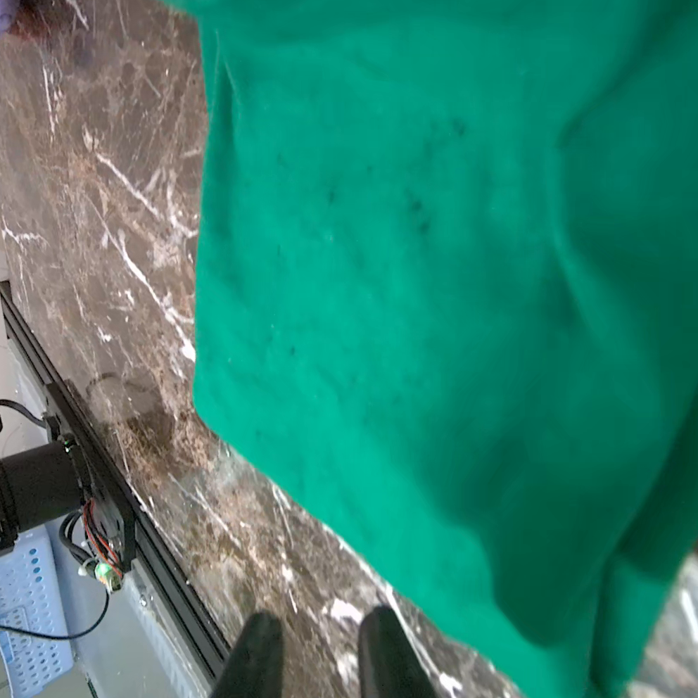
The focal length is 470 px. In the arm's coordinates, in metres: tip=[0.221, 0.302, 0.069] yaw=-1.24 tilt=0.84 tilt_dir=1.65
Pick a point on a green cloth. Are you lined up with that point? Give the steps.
Green cloth: at (523, 309)
Spot straight below the gripper: (426, 554)
Offset right in the image ≈ 0.016 m
Offset up in the image ≈ 0.059 m
Image right, in the arm's axes = (cos(yaw), sin(yaw)) = (cos(-1.24), sin(-1.24)) = (0.325, -0.946)
Image up, in the arm's axes = (-sin(yaw), cos(yaw)) = (0.946, 0.325)
Move = offset right × image right + offset up × image up = 0.016 × (0.325, -0.946) + 0.059 × (0.946, 0.325) = (0.061, 0.004) m
New position = tip + move = (0.221, 0.302) + (0.061, 0.004) = (0.282, 0.306) m
Distance to move = √(0.061² + 0.004²) = 0.061 m
Lined up (within 0.02 m)? 0.061 ≥ 0.02, so no
